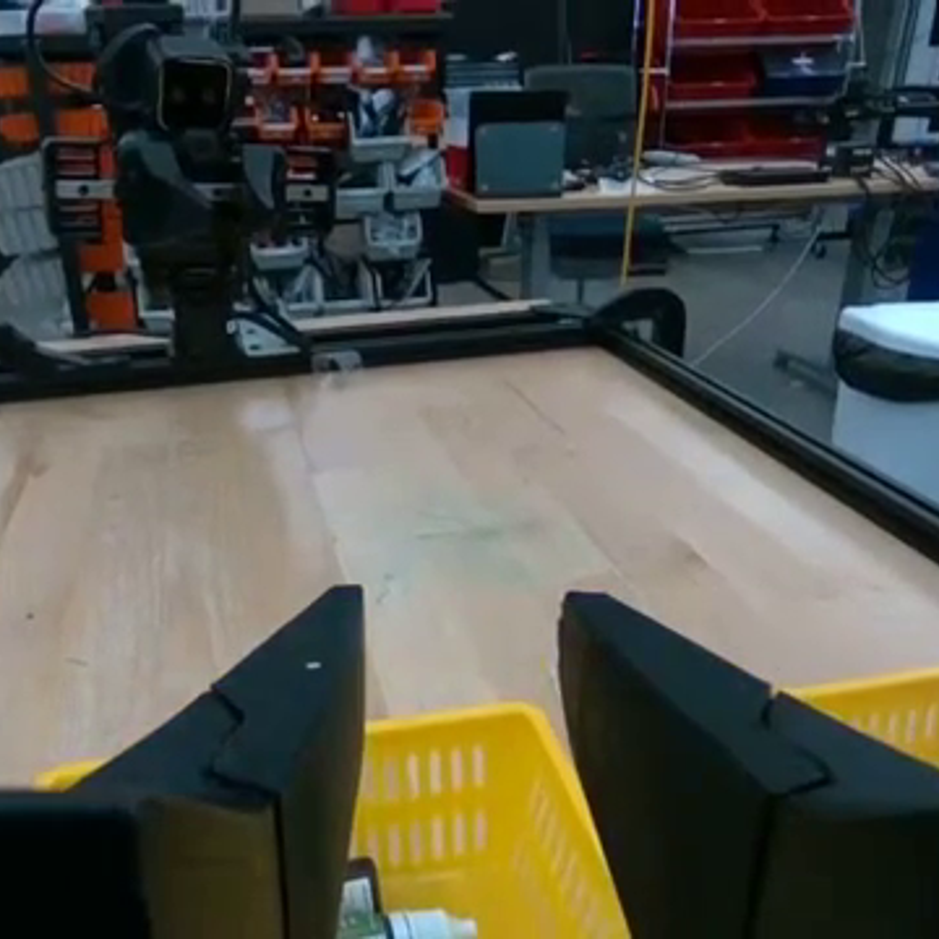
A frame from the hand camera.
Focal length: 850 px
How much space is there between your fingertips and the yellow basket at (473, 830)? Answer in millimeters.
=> 193
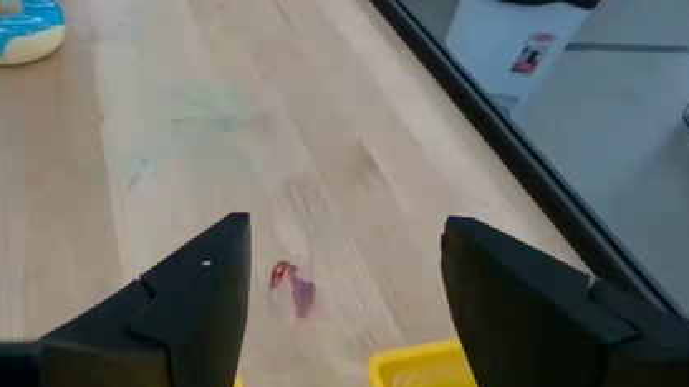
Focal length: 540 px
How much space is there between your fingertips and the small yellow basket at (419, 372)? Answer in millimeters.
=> 154
